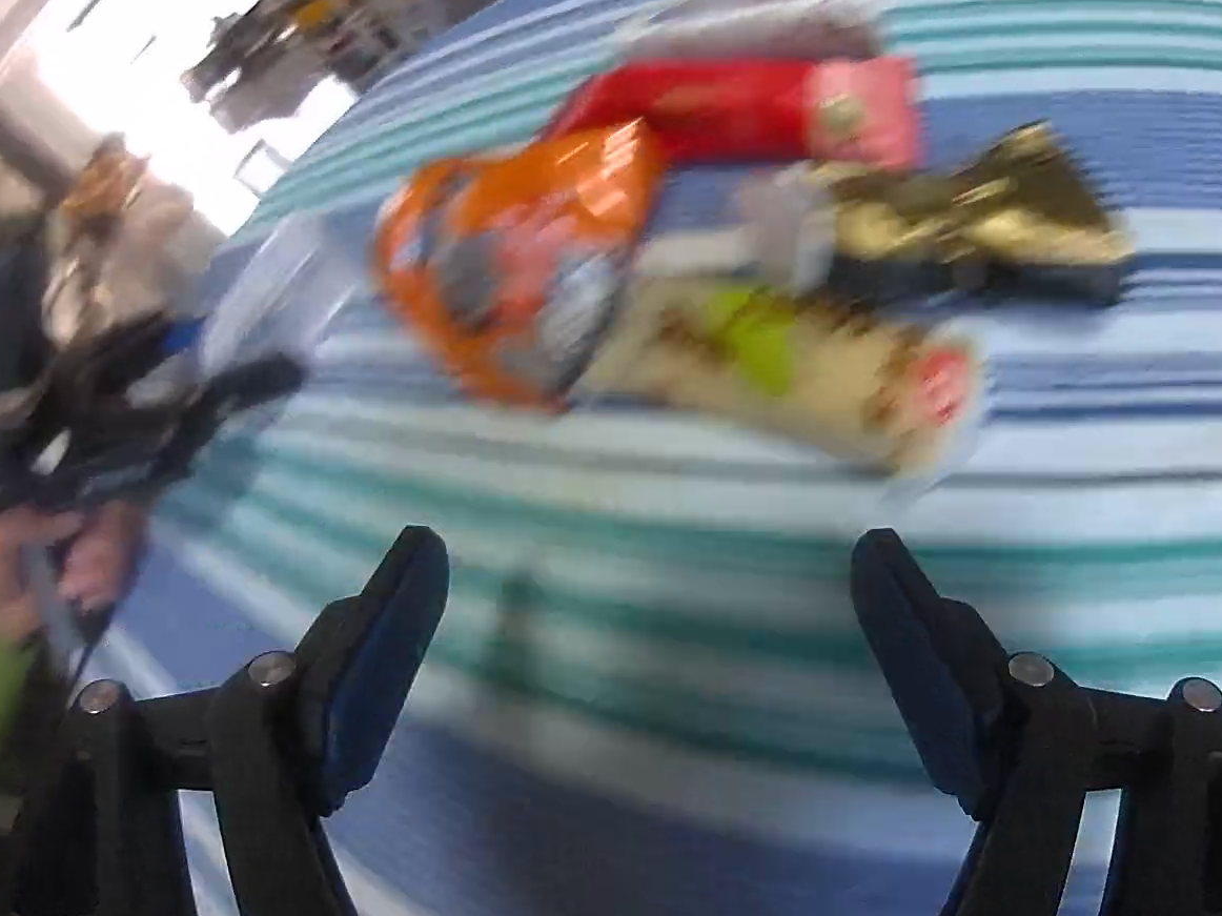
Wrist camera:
Q1. Is the breadth of the foil packet at x=843, y=380 smaller than 1.6 cm?
1) No
2) Yes
A1. 1)

Q2. Tell me how far into the scene the foil packet at x=843, y=380 sits, measured from the camera.
1) 25 cm
2) 7 cm
3) 13 cm
4) 48 cm
A2. 3)

